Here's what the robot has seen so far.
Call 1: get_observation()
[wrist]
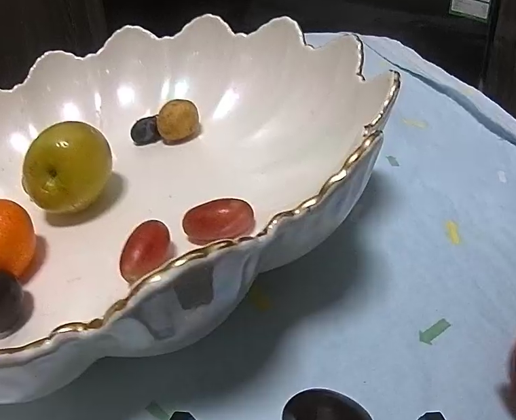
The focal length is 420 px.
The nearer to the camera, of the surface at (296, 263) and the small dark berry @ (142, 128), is the surface at (296, 263).
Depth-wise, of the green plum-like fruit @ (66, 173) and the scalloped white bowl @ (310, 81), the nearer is the green plum-like fruit.
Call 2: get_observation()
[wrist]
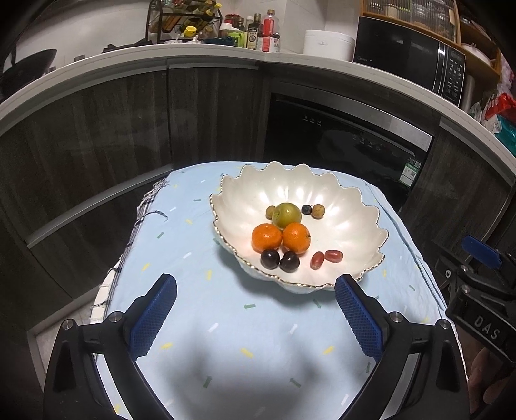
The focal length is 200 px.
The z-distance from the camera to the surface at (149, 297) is 8.0 centimeters.
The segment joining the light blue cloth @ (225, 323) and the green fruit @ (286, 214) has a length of 18.1 centimeters.
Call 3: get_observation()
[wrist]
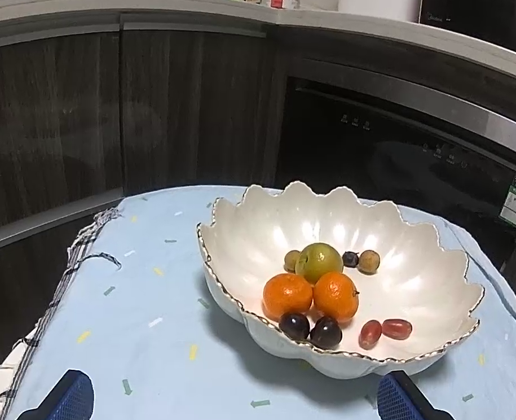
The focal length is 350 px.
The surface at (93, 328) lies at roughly 26.3 centimeters from the camera.
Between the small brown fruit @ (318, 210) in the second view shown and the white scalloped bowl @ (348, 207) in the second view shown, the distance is 6.3 centimeters.
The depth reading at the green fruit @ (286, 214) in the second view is 30.3 centimeters.
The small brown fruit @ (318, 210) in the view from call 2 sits 35.3 centimeters from the camera.
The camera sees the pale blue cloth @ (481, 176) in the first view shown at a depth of 21.2 centimeters.
